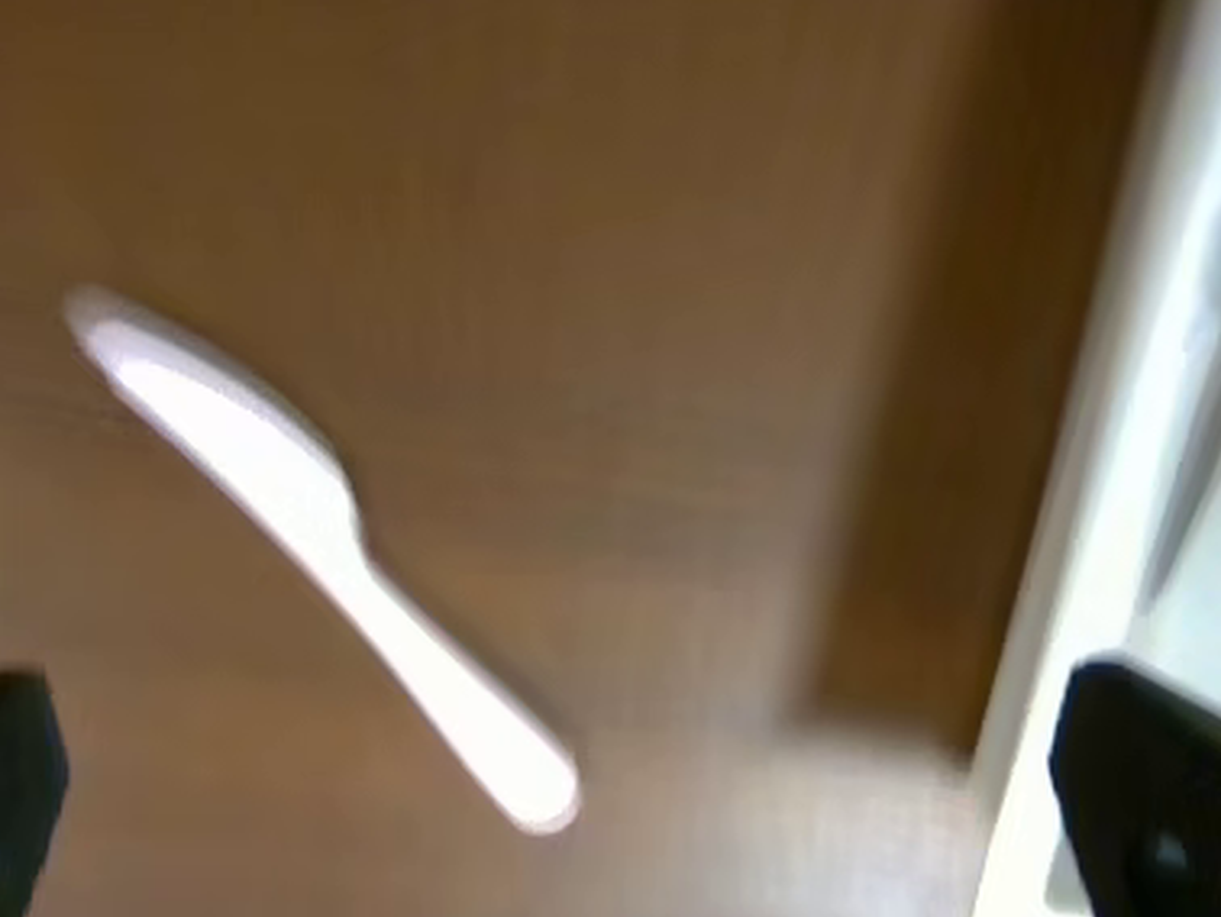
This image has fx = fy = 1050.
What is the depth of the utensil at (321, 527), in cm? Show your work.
True size ≈ 20.4 cm
Edges: (104, 291), (577, 804)
Size in the image = √((577 − 104)² + (804 − 291)²) = 698 px
Depth = focal length × true size ÷ size in the image = 1050 × 20.4 ÷ 698 = 30.7 cm
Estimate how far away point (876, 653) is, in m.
0.33
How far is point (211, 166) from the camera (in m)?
0.29
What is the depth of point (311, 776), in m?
0.30
